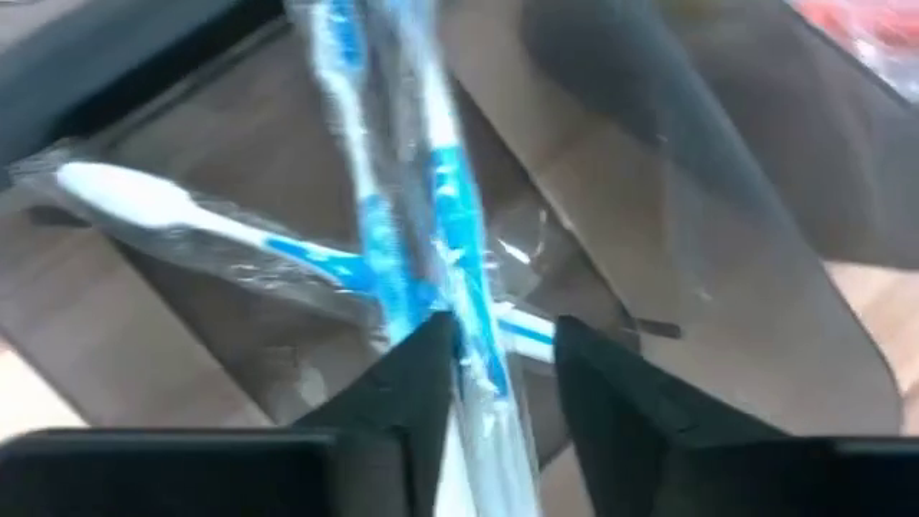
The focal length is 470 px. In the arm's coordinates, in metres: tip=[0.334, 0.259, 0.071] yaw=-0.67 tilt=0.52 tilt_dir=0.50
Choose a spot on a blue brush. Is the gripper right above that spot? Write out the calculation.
Blue brush: at (457, 213)
Going straight down, the gripper lands at: (496, 342)
Error right in the image ≈ -0.010 m
Error up in the image ≈ 0.033 m
Image right, in the arm's axes = (cos(yaw), sin(yaw)) = (cos(-0.67), sin(-0.67)) = (0.784, -0.621)
Image up, in the arm's axes = (-sin(yaw), cos(yaw)) = (0.621, 0.784)
Move = error right · image right + error up · image up = -0.010 · (0.784, -0.621) + 0.033 · (0.621, 0.784) = (0.013, 0.032) m
New position = tip + move = (0.334, 0.259) + (0.013, 0.032) = (0.347, 0.291) m
Distance to move = √(0.013² + 0.032²) = 0.035 m
Lined up (within 0.02 m)? 0.035 ≥ 0.02, so no
